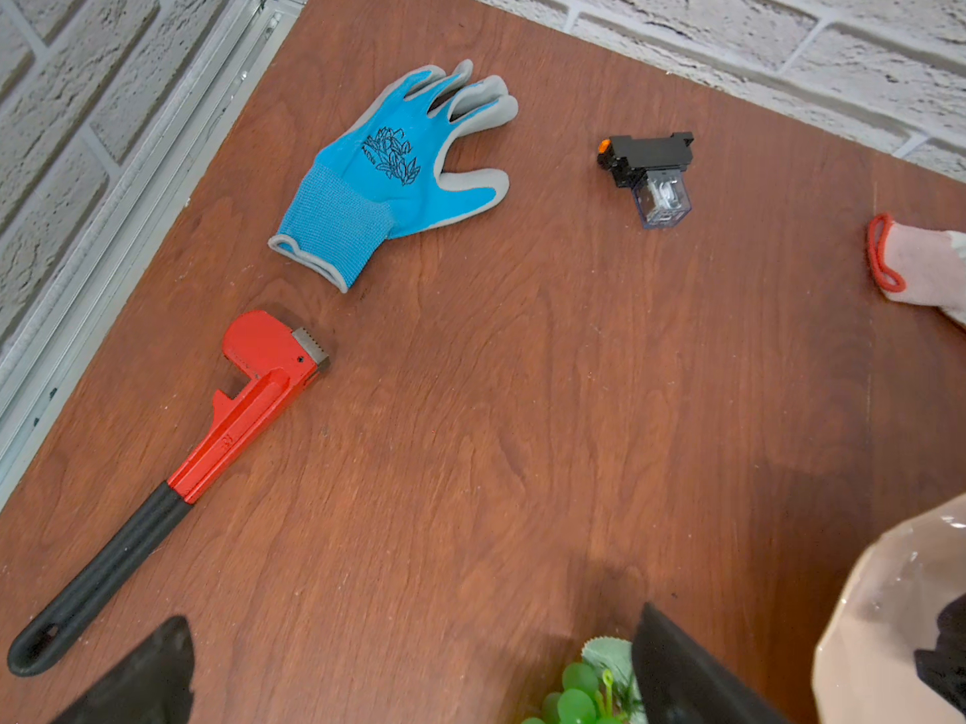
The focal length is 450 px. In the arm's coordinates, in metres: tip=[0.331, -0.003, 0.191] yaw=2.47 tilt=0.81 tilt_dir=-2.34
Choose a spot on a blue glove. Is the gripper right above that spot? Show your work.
Blue glove: pixel (381, 166)
Spot straight below the gripper: (387, 571)
Offset right in the picture: about -0.010 m
Offset up in the picture: about 0.265 m
Picture right, in the arm's axes = (cos(yaw), sin(yaw)) = (cos(2.47), sin(2.47)) = (-0.783, 0.622)
Picture up, in the arm's axes = (-sin(yaw), cos(yaw)) = (-0.622, -0.783)
Move = offset right * picture right + offset up * picture up = -0.010 * (-0.783, 0.622) + 0.265 * (-0.622, -0.783) = (-0.157, -0.214) m
Goal = tip + move = (0.331, -0.003) + (-0.157, -0.214) = (0.174, -0.217) m
Distance to move = sqrt((-0.157)^2 + (-0.214)^2) = 0.265 m
Lined up (within 0.02 m)? 0.265 >= 0.02, so no
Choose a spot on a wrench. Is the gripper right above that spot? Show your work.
Wrench: pixel (217, 435)
Spot straight below the gripper: (387, 571)
Offset right in the picture: about -0.103 m
Offset up in the picture: about 0.072 m
Picture right, in the arm's axes = (cos(yaw), sin(yaw)) = (cos(2.47), sin(2.47)) = (-0.783, 0.622)
Picture up, in the arm's axes = (-sin(yaw), cos(yaw)) = (-0.622, -0.783)
Move = offset right * picture right + offset up * picture up = -0.103 * (-0.783, 0.622) + 0.072 * (-0.622, -0.783) = (0.036, -0.120) m
Goal = tip + move = (0.331, -0.003) + (0.036, -0.120) = (0.367, -0.123) m
Distance to move = sqrt(0.036^2 + (-0.120)^2) = 0.125 m
Lined up (within 0.02 m)? 0.125 >= 0.02, so no
